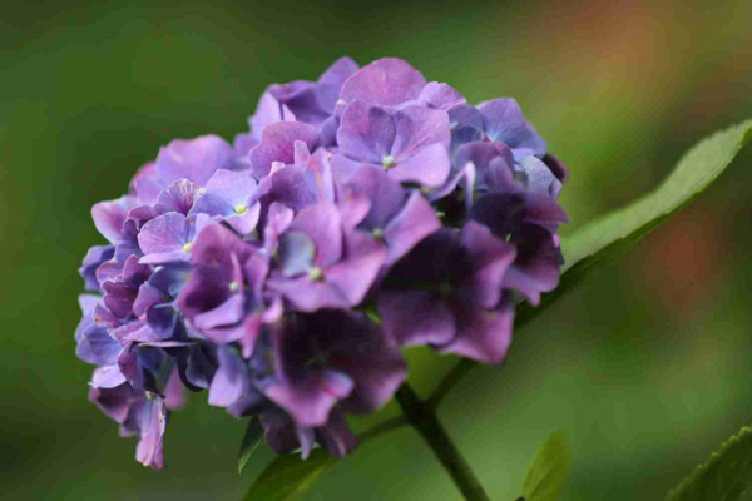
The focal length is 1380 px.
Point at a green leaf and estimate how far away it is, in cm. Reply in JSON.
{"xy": [654, 203], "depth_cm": 49.3}
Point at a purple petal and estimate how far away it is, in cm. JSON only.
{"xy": [310, 396], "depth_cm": 38.6}
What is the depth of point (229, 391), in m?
0.395
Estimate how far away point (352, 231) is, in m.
0.385
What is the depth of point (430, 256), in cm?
39.1
